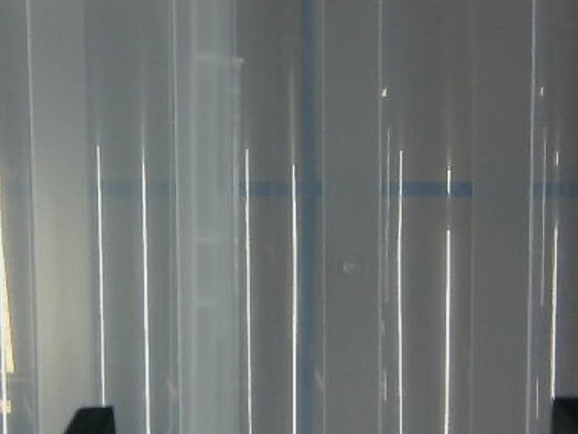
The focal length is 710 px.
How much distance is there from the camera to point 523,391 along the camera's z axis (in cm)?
50.3

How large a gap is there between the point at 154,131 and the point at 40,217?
9.6 centimetres

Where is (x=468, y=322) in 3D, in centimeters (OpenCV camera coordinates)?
(12.2, 7.2, 49.6)

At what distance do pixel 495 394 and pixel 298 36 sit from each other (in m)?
0.279

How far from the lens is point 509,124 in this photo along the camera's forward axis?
0.477 metres

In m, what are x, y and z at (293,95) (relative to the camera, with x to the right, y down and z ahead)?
(0.003, -0.081, 0.472)

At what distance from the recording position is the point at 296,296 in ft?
1.611

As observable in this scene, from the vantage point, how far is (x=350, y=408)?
19.79 inches

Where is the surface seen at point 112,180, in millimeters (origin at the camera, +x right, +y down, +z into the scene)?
(-118, -25, 475)

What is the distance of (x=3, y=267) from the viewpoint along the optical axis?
48.2 cm

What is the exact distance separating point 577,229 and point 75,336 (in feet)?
1.138

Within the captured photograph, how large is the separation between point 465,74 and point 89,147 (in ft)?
0.837

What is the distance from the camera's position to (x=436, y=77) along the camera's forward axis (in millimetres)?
471

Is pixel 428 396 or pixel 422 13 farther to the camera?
pixel 428 396

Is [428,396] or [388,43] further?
[428,396]

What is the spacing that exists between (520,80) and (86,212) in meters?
0.303

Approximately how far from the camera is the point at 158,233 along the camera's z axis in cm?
48.1

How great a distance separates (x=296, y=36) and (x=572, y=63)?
184 mm

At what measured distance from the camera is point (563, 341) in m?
0.498

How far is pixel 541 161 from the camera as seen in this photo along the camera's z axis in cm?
48.1
